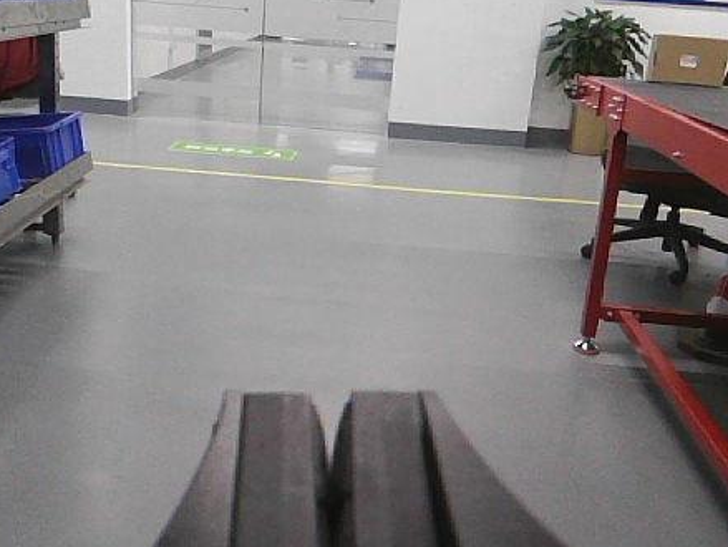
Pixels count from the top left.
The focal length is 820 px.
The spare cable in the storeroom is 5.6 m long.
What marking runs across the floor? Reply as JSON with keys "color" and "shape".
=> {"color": "yellow", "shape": "line"}
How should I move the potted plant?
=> Hold it by its pot and keep it upright, without pulling on the leaves.
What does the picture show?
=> An indoor workspace with a grey floor, a red-framed table on the right, a rack with blue bins on the left, and glass panels and a potted plant at the back.
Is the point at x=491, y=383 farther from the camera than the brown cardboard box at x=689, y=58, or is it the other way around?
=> The brown cardboard box at x=689, y=58
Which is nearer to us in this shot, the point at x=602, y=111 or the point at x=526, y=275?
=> The point at x=602, y=111
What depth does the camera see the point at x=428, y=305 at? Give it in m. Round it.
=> Roughly 2.6 m
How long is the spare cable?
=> 5.6 m
